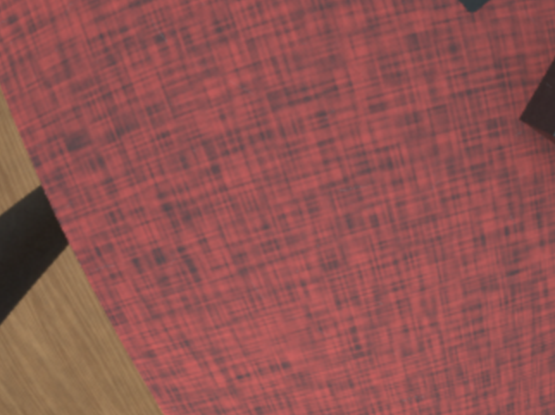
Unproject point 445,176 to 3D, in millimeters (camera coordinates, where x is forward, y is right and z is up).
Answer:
(284, 95, 19)

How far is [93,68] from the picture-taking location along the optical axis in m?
0.269

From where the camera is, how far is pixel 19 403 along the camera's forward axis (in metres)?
1.478

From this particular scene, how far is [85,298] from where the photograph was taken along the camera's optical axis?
4.383 feet

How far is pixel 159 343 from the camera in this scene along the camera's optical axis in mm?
327

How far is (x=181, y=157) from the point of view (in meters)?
0.285

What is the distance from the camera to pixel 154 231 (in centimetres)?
30.0

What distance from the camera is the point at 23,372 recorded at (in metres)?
1.433

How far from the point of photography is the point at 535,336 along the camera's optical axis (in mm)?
319

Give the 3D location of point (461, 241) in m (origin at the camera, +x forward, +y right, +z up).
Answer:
(0.298, 0.109, -0.019)

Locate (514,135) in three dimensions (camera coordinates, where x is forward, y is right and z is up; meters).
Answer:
(0.274, 0.134, 0.044)

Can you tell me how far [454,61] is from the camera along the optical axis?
0.263m
